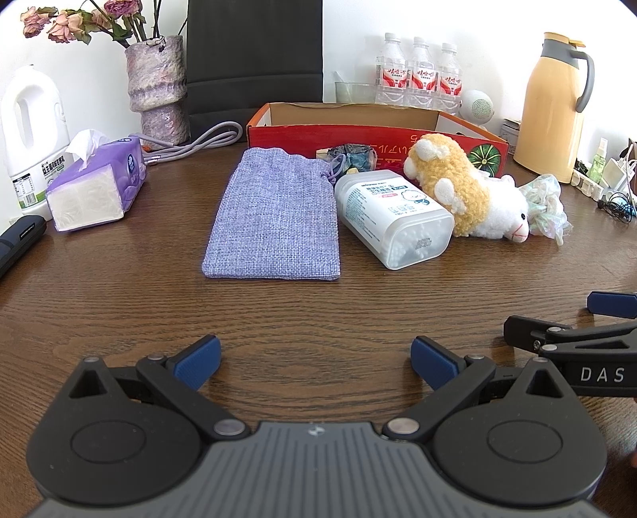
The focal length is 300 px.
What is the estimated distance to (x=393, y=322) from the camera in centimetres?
17.0

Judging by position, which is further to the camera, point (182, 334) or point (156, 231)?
point (156, 231)

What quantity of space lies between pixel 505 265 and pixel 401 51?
1.625ft

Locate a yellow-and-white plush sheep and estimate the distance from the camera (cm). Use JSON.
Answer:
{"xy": [466, 191], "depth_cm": 20.5}

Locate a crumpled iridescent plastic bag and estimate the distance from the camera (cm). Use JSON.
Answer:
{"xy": [547, 205], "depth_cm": 22.8}

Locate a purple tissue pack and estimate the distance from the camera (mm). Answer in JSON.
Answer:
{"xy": [98, 184], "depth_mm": 239}

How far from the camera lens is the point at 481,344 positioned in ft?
0.51

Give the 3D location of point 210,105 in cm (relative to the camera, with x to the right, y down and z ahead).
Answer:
(-19.5, -29.4, 46.2)

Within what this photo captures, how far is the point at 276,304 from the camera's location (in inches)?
7.16

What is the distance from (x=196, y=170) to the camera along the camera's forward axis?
0.38m

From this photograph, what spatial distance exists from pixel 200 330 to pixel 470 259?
20.7 cm

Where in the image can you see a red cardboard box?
(470, 138)

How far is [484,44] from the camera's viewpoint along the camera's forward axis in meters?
0.45

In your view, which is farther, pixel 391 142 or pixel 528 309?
pixel 391 142

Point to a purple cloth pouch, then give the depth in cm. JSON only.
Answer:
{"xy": [275, 218], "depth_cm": 21.6}

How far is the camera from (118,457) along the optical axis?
4.0 centimetres

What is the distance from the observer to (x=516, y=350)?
5.72 inches

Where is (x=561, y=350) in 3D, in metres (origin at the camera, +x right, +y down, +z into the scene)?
(0.095, 0.033, 0.083)

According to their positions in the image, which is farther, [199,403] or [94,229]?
[94,229]

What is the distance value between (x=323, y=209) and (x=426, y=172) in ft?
0.32

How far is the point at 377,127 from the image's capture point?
0.940ft
